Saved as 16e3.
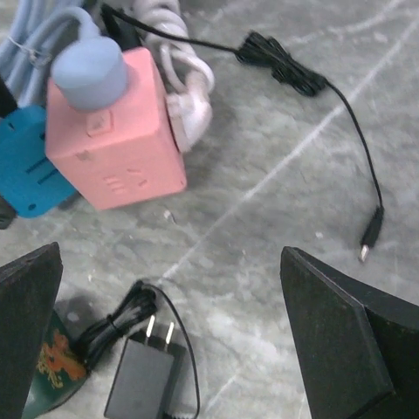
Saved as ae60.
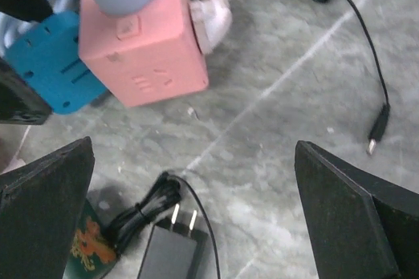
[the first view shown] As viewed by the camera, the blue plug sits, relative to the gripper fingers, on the left.
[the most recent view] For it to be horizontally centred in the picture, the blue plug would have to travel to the right.
